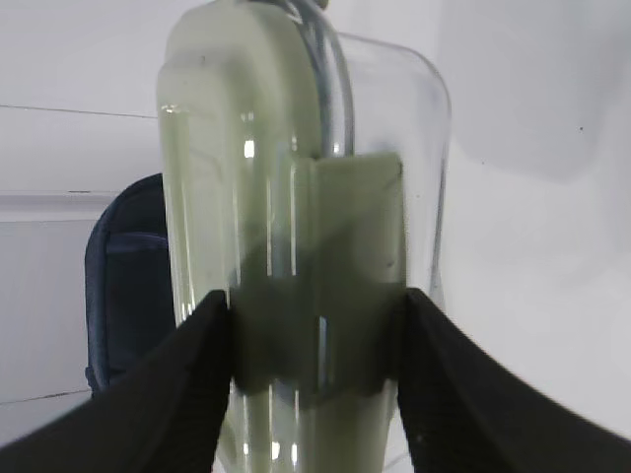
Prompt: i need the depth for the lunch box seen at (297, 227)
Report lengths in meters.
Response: 0.095 m.

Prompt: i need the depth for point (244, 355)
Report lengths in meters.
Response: 0.109 m.

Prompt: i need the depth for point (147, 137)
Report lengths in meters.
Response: 0.886 m.

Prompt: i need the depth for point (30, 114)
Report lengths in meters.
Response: 0.771 m.

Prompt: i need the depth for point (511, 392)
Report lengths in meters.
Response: 0.075 m.

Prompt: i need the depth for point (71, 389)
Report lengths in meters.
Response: 1.089 m.

